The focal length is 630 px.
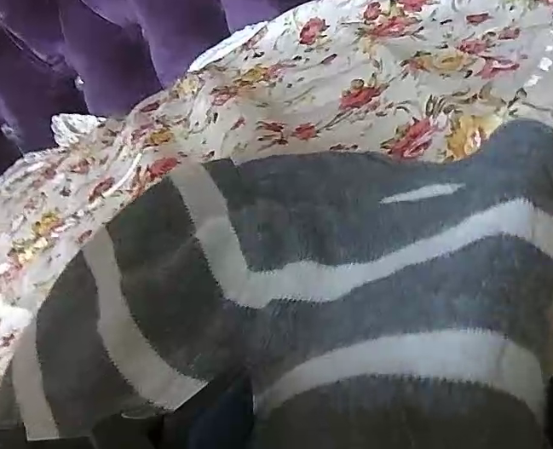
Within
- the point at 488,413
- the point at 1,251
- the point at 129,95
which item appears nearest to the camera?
the point at 488,413

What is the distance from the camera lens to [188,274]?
0.617 ft

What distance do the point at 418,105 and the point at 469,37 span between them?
0.201 feet

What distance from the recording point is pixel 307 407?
0.111 metres

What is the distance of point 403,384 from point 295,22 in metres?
0.376

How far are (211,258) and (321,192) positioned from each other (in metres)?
0.038

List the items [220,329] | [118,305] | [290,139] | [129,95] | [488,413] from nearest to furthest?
1. [488,413]
2. [220,329]
3. [118,305]
4. [290,139]
5. [129,95]

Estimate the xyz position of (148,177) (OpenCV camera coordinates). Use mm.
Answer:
(-75, -27, 369)

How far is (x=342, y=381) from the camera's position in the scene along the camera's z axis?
112mm

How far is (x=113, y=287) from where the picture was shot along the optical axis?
201 mm

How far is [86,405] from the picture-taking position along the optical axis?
0.170m

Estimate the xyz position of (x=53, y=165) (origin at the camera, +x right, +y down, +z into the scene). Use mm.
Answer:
(-215, -56, 583)

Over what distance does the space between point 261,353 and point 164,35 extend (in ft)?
1.559

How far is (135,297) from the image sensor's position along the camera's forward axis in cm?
19.2

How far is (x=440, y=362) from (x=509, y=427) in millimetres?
17

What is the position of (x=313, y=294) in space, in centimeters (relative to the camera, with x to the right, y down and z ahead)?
(0.9, 1.6, 14.8)

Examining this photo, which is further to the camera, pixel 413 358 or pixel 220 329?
pixel 220 329

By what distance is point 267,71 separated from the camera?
42.4 cm

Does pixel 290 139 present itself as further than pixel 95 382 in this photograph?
Yes

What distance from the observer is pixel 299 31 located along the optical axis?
43.5 cm

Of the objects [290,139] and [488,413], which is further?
[290,139]

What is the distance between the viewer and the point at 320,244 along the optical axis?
17.0cm

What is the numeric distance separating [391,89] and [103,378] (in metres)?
0.200
